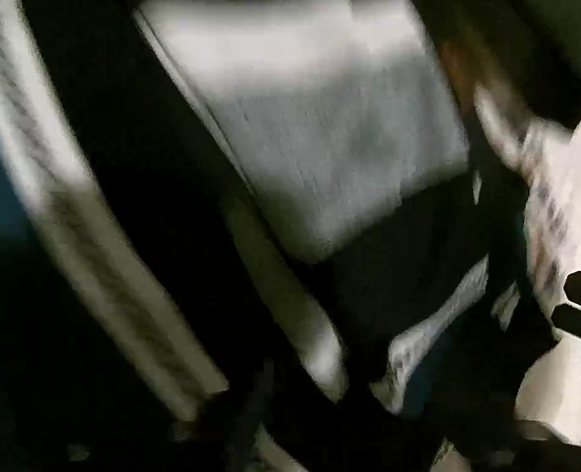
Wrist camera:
Input: Is the distance from the camera to point column 541, row 219 smaller than the distance from the camera to point column 528, row 8? Yes or no?
Output: No
Input: Pick the farther one: point column 209, row 72 or point column 496, row 81.
Output: Point column 496, row 81
Input: camera to point column 270, row 96 distance pls
Answer in cm. Roughly is fine.
Output: Approx. 14 cm
Input: is point column 286, row 18 further away than 10 cm from cam
Yes or no?
Output: Yes
Input: Estimate depth: point column 269, row 96. Answer in cm. Roughly is fine.
Output: Approx. 14 cm
